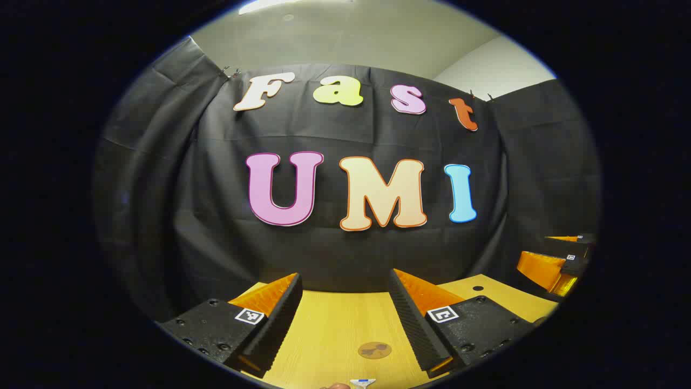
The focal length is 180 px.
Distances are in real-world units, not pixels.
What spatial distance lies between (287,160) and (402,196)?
1.356 ft

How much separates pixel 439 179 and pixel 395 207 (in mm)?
211

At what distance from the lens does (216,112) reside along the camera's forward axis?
1.800 ft

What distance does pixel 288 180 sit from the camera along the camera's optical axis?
0.551 meters

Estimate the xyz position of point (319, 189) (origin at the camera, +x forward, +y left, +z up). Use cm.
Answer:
(55.2, 7.7, 3.6)

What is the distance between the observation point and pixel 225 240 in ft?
1.760

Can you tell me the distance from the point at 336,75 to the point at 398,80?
27.9cm

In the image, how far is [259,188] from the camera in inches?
21.45

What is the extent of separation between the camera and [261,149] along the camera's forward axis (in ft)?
1.806

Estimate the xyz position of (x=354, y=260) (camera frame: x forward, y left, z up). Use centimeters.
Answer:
(55.4, -3.7, -23.5)

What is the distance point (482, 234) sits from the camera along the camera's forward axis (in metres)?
0.559

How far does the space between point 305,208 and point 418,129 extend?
527mm

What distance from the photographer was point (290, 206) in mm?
548

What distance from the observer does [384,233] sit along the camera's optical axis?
555 mm
